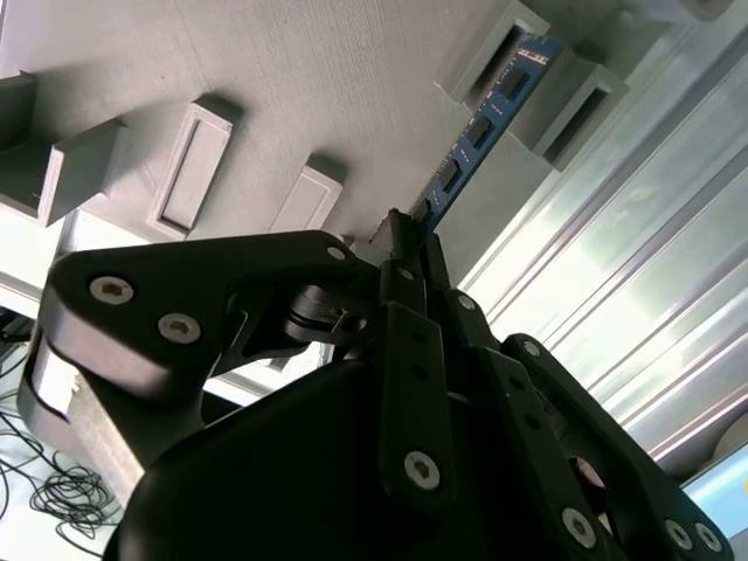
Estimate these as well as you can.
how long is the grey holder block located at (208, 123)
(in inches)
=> Roughly 2.4 in.
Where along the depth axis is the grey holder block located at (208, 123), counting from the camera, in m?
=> It's about 0.173 m away.
